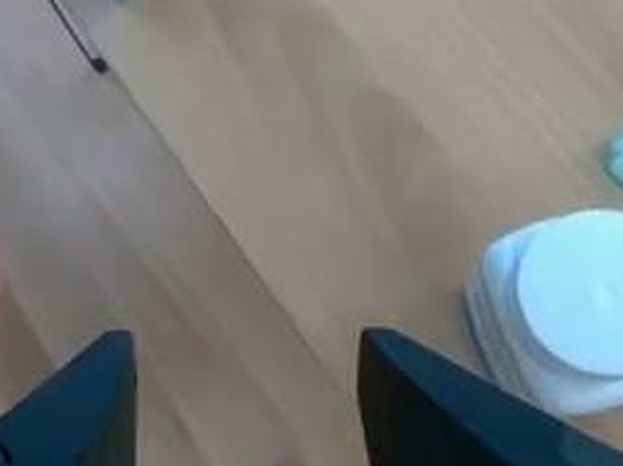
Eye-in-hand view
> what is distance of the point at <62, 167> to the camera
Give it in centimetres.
That's 45.2 centimetres.
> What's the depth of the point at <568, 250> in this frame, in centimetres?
Its depth is about 19.6 centimetres.
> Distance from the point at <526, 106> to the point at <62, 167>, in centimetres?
approx 27.3 centimetres
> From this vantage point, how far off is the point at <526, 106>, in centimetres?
Its depth is about 29.3 centimetres.
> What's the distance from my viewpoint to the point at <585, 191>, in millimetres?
284 millimetres.
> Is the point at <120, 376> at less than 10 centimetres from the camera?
Yes.
